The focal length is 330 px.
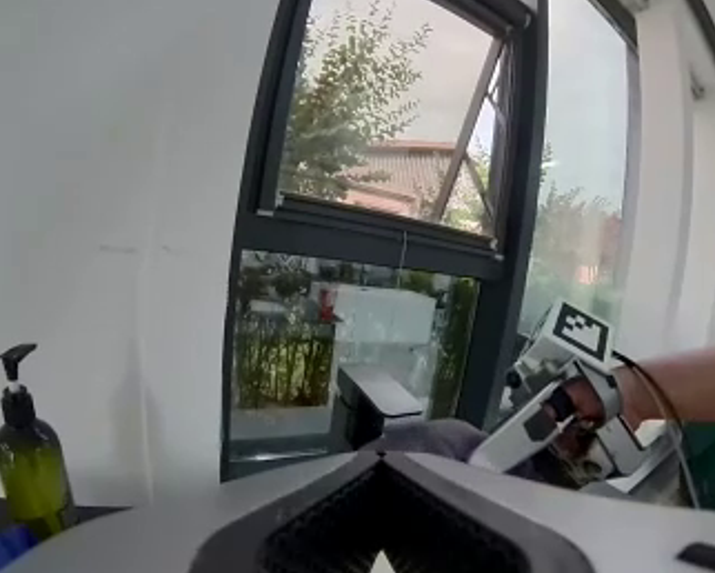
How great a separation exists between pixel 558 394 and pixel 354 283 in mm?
673

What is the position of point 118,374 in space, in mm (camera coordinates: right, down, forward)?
(-286, 103, 350)

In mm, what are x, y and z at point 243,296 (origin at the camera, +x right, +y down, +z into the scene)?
(-274, 23, 787)

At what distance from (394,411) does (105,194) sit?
376 mm

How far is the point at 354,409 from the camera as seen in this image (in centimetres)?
28.4

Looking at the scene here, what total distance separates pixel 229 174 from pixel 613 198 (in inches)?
68.75

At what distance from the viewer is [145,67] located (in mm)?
316

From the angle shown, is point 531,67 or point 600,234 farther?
point 600,234

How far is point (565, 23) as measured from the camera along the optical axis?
3.576ft

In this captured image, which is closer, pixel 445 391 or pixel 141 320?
pixel 141 320

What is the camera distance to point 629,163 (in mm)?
1383

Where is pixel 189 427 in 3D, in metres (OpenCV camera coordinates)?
(-0.219, 0.182, 0.394)

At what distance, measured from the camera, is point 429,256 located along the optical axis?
824 millimetres

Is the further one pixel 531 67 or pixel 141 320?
pixel 531 67

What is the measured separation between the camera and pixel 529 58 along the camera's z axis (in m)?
0.85

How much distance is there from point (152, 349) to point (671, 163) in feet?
6.00

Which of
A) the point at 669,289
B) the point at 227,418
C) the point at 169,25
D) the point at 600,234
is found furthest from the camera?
the point at 600,234

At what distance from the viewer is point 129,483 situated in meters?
0.36

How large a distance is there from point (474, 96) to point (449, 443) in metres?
1.01

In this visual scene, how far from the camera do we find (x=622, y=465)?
20.3 cm

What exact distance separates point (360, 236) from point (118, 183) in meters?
0.50

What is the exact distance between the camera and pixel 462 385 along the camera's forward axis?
103.7cm

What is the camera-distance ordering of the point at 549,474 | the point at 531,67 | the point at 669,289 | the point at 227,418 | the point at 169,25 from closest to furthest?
the point at 549,474, the point at 169,25, the point at 227,418, the point at 531,67, the point at 669,289
